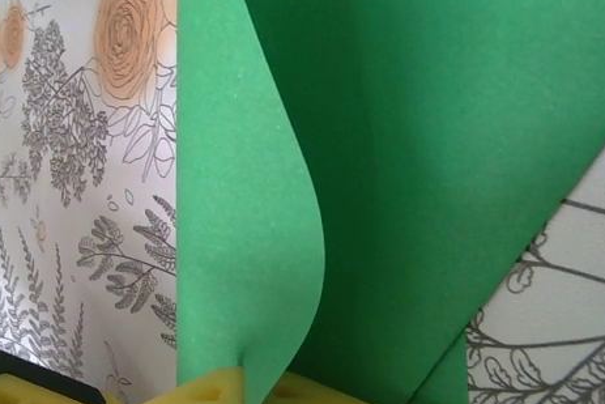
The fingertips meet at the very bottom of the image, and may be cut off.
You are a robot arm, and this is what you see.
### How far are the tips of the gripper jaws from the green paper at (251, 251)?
Approximately 28 millimetres.

